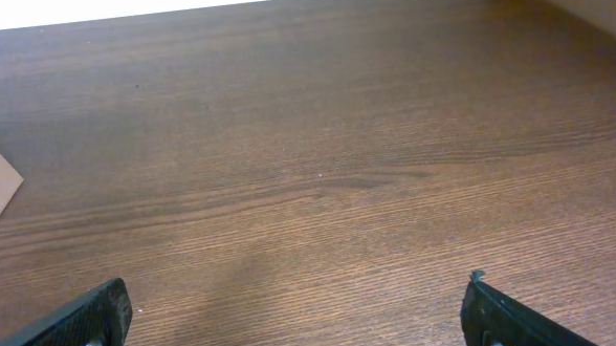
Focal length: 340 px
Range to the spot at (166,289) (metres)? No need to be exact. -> Looks like 0.23 m.
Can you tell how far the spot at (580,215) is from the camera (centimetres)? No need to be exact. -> That's 27 cm.
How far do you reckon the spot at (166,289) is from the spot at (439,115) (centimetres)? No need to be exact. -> It comes to 30 cm.
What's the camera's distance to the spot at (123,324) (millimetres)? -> It's 90 mm away.
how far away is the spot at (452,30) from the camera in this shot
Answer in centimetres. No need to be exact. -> 49 cm from the camera.
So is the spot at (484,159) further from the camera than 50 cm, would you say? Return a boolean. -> False
